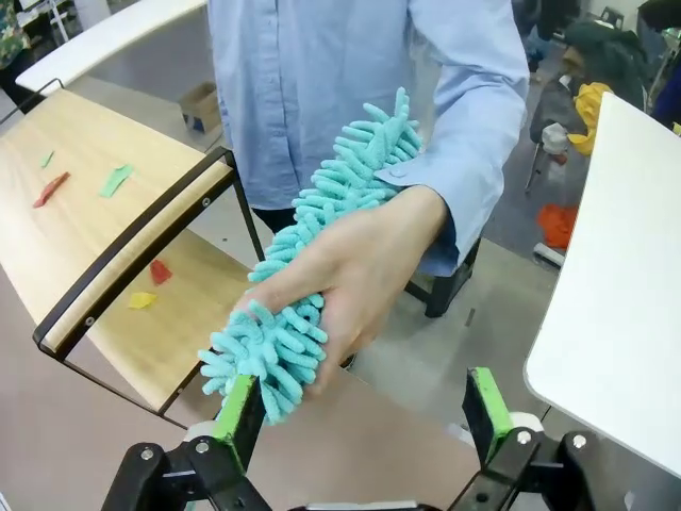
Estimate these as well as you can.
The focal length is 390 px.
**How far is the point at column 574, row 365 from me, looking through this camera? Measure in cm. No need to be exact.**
The point at column 574, row 365 sits about 50 cm away.

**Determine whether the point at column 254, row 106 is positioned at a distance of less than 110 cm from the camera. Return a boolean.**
true

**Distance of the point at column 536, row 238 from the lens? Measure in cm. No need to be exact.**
It's about 140 cm away.

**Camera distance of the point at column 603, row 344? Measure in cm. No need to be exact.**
Around 51 cm.

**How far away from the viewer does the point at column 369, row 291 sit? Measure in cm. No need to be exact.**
The depth is 23 cm.

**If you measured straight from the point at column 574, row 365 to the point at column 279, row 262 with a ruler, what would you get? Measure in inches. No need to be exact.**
Around 20 in.

